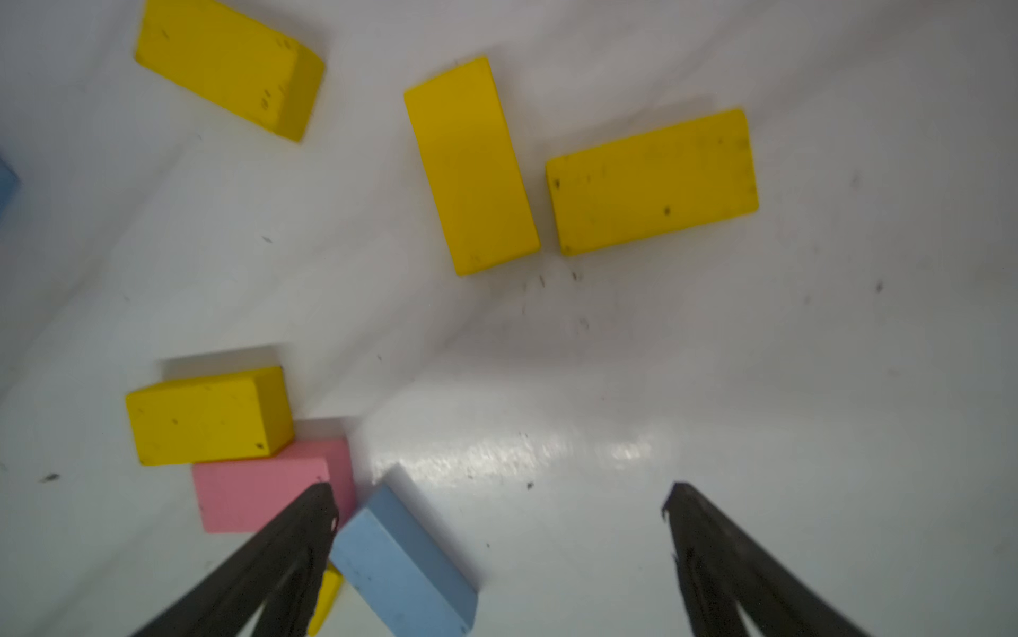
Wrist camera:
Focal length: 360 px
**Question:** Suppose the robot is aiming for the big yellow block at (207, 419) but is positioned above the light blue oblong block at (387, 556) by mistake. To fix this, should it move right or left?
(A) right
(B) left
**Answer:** B

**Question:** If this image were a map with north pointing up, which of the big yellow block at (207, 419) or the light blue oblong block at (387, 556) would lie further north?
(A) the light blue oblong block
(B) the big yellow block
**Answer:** B

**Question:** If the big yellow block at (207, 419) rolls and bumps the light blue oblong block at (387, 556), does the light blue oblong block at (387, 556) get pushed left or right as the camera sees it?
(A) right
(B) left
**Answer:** A

